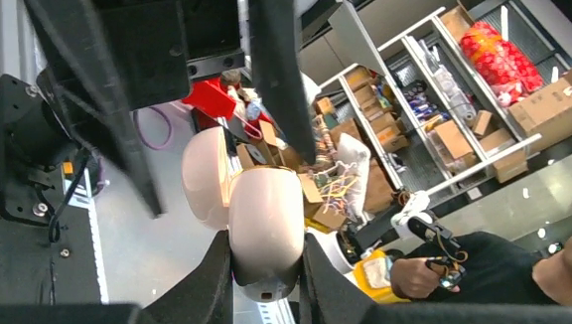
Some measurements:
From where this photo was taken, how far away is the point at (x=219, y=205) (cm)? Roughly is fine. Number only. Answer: 14
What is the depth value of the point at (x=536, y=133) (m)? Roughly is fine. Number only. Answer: 3.50
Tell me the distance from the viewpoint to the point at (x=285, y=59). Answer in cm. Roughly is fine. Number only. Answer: 18
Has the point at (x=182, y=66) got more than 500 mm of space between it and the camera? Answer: no
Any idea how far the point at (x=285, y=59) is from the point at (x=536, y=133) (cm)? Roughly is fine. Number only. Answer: 391
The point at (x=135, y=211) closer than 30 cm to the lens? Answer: no
